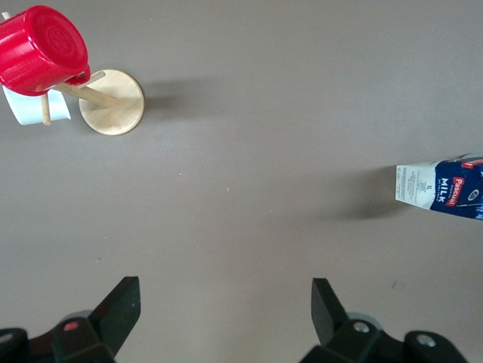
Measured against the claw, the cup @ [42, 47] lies left.
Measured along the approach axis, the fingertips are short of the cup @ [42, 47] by 130 mm.
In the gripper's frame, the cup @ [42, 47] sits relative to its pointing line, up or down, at 183 mm up.
